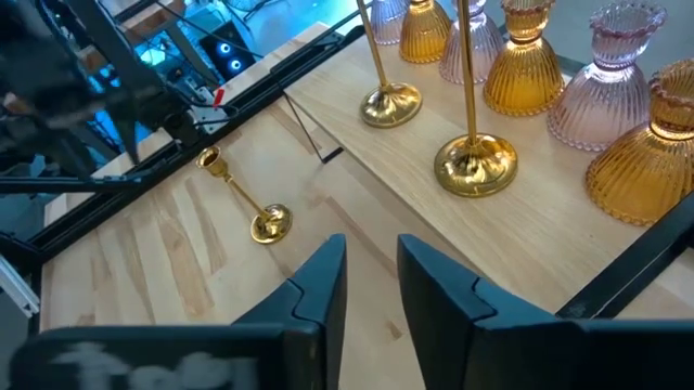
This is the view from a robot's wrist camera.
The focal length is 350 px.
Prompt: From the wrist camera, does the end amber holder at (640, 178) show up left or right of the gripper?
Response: Right

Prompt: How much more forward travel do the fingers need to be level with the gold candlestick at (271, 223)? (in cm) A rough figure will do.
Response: 37 centimetres

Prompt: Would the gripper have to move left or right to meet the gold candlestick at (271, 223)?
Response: Left

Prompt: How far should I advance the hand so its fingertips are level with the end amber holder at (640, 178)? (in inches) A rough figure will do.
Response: 4 inches

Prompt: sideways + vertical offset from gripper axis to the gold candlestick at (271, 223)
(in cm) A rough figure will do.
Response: 12 centimetres left, 17 centimetres down

